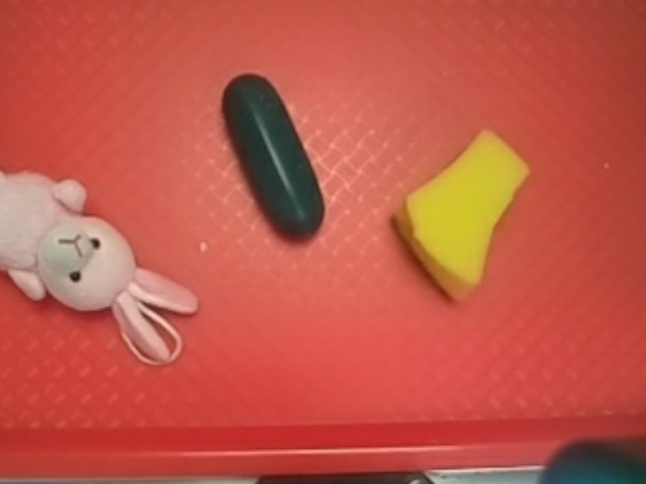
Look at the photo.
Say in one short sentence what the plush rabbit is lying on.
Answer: The plush rabbit is lying on a red textured tray.
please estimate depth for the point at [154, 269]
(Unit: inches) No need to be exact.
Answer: 11 inches
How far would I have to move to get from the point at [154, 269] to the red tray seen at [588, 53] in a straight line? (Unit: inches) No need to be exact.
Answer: 9 inches
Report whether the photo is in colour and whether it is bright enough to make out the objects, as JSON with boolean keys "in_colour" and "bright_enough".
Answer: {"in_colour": true, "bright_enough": true}
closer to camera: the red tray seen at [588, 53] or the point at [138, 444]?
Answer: the point at [138, 444]
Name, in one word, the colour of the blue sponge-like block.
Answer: Yellow
